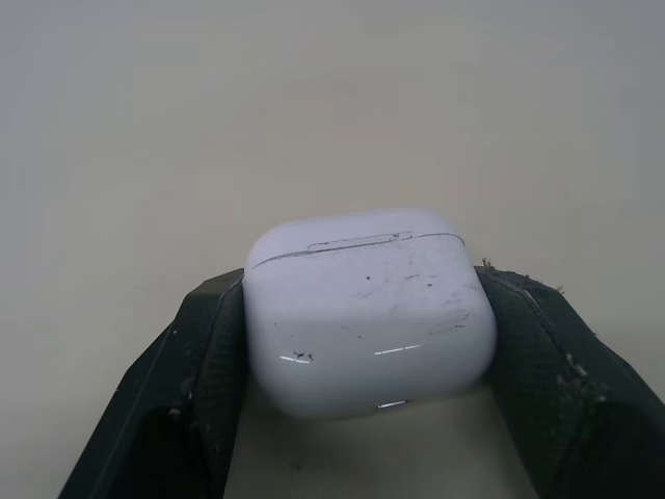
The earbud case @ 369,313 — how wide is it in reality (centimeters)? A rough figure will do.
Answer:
That'd be about 5 cm.
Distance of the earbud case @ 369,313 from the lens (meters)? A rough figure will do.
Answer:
Roughly 0.08 m from the viewpoint.
